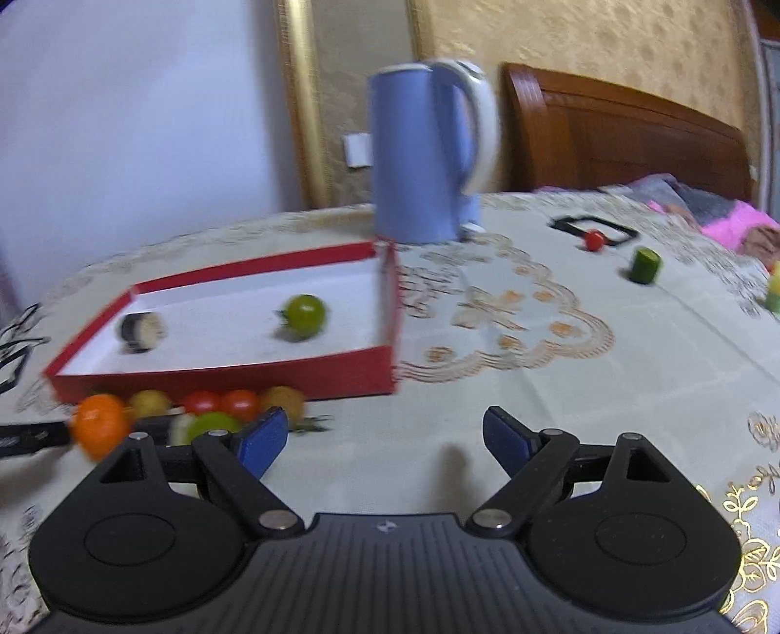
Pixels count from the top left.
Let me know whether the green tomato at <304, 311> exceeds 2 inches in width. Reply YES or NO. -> NO.
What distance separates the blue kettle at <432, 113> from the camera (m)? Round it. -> ~0.38 metres.
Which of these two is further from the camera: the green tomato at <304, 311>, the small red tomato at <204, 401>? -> The green tomato.
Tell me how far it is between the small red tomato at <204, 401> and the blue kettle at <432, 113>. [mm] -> ~382 millimetres.
